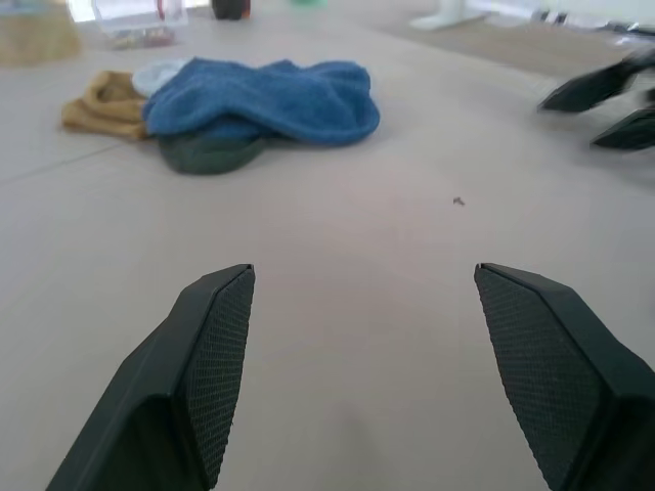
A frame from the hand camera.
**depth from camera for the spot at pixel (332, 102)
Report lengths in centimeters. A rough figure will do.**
31 cm

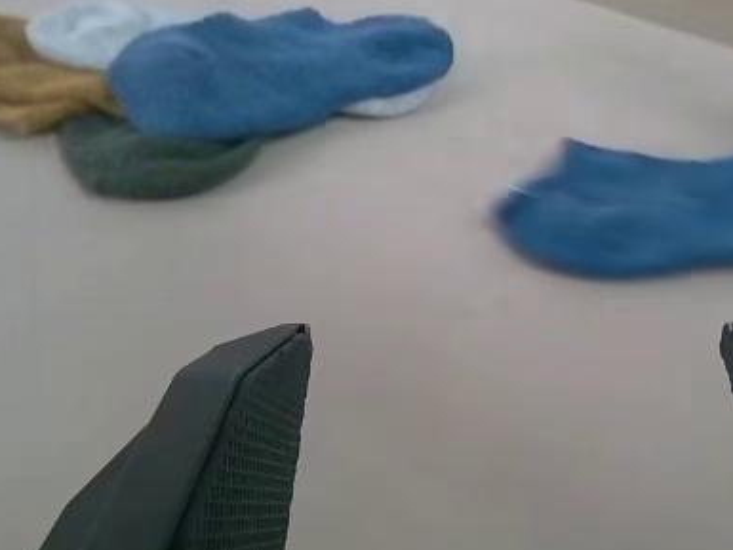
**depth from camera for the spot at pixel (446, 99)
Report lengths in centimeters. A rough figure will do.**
38 cm

